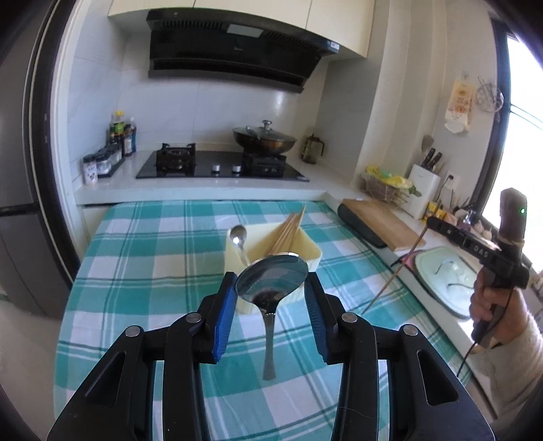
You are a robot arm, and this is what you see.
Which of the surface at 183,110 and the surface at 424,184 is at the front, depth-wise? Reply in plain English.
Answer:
When the surface at 183,110 and the surface at 424,184 are compared by distance to the camera, the closer is the surface at 424,184.
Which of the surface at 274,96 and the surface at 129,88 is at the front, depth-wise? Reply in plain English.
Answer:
When the surface at 274,96 and the surface at 129,88 are compared by distance to the camera, the closer is the surface at 129,88.
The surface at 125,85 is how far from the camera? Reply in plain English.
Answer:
The picture puts the surface at 125,85 at a depth of 75.6 cm.
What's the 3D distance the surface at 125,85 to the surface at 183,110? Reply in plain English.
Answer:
The surface at 125,85 and the surface at 183,110 are 40.4 cm apart.
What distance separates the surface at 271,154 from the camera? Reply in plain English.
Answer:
Along the camera's viewing axis, the surface at 271,154 is 96.1 cm out.
